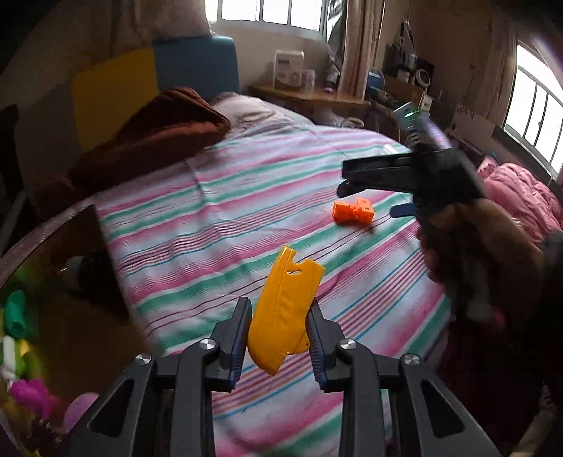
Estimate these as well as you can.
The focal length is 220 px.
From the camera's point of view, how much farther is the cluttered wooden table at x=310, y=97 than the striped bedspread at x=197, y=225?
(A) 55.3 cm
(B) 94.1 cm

A

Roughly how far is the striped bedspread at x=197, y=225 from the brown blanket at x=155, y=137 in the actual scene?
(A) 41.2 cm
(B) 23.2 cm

B

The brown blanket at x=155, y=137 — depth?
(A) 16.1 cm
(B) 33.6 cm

B

